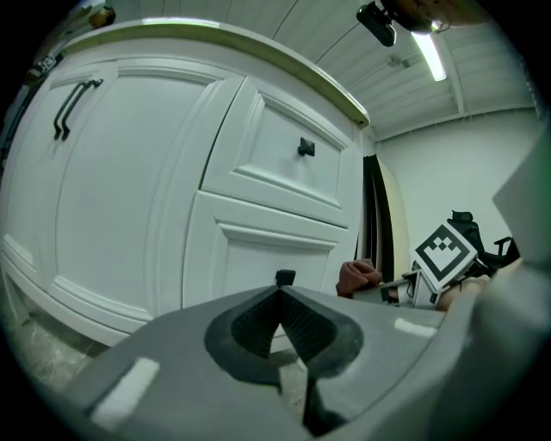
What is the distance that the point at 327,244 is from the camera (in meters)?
0.240

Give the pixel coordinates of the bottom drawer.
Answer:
[268,249]

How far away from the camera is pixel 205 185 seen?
0.492ft

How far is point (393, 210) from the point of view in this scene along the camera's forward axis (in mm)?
1426

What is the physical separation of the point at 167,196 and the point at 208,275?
11.1cm

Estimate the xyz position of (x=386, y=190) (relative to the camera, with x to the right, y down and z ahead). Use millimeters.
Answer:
(1506, -404, 1425)

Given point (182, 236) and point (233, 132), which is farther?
point (233, 132)

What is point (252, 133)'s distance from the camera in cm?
17.6

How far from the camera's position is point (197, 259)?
0.470 ft

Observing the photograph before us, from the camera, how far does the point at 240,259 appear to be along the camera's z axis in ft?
0.564

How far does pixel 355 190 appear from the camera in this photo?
288 millimetres

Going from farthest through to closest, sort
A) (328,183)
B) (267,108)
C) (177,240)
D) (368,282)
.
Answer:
(328,183)
(267,108)
(368,282)
(177,240)

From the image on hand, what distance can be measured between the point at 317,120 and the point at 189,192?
0.907 ft

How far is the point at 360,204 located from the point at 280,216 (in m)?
0.238

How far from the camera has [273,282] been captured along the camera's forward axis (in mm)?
194

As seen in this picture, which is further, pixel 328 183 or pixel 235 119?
pixel 328 183

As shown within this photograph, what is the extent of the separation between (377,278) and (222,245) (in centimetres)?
22.2

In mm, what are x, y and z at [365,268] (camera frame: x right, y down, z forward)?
(148, 79, 183)
